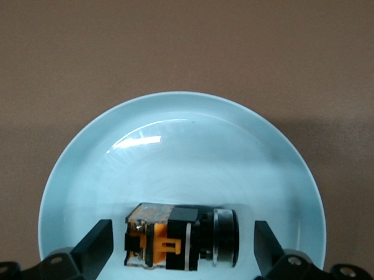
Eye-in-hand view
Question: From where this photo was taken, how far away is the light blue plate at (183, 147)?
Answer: 166 millimetres from the camera.

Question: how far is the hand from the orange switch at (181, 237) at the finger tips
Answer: It's 27 millimetres.

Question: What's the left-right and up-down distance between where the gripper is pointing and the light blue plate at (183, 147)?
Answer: The offset is 0 millimetres to the right and 59 millimetres up.

